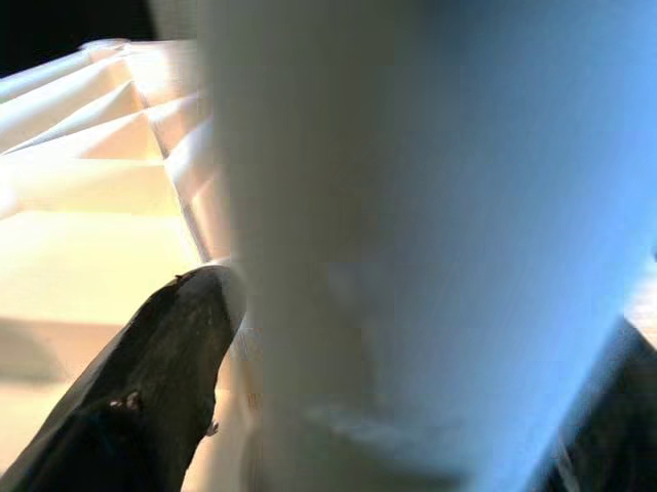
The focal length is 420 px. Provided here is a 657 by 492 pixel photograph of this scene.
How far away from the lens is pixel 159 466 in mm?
65

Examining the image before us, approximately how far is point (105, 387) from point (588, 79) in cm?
7.0

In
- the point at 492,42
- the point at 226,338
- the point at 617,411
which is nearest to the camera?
the point at 492,42

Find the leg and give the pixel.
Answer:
[410, 246]

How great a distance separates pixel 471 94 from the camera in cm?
4.2

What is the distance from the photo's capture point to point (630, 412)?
0.197 ft

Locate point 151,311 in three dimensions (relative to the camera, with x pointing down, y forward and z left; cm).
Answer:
(1.2, 7.2, 3.0)

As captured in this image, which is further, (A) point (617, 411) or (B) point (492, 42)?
(A) point (617, 411)

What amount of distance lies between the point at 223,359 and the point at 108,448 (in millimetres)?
34

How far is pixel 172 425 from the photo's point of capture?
66 mm

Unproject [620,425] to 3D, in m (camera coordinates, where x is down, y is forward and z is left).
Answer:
(0.027, 0.061, -0.043)

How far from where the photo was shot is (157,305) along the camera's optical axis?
0.073 meters

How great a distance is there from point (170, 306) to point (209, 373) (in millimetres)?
17

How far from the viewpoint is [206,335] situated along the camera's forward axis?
0.253ft

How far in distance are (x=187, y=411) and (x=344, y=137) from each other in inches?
2.08

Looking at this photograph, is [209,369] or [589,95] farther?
[209,369]

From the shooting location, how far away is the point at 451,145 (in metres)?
0.045

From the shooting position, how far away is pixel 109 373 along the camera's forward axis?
0.061m
